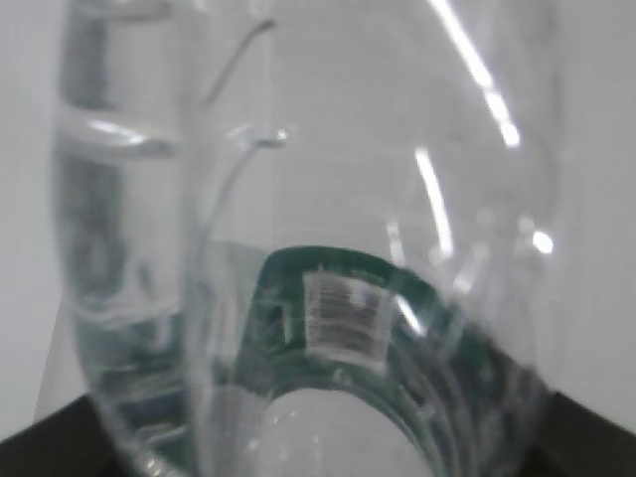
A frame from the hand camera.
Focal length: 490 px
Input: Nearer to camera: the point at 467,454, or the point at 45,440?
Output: the point at 45,440
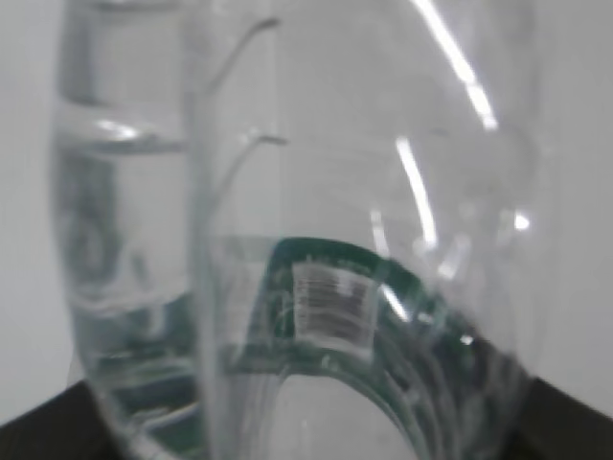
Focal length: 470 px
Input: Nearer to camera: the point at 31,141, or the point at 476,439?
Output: the point at 476,439
